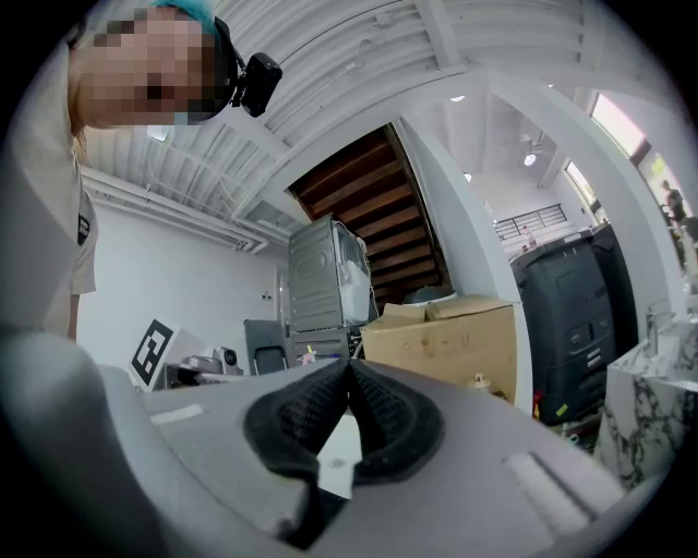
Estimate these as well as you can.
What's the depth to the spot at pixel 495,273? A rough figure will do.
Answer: approx. 0.58 m
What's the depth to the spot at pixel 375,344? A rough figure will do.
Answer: approx. 0.57 m
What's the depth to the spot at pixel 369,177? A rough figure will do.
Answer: approx. 1.63 m
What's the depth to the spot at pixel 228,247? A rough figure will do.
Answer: approx. 2.22 m
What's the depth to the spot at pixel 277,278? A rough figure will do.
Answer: approx. 2.92 m
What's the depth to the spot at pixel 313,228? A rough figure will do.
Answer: approx. 1.27 m
